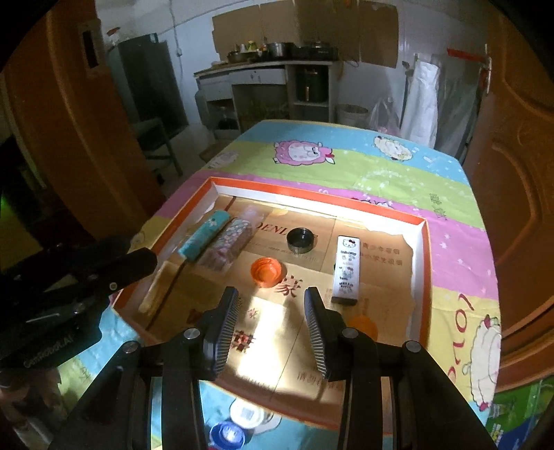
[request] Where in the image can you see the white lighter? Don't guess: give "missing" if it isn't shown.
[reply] missing
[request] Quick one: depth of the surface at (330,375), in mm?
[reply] 64
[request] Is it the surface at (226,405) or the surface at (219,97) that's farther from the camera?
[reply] surface at (219,97)
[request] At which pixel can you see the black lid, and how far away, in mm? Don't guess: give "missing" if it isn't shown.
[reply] (301,239), 233 mm
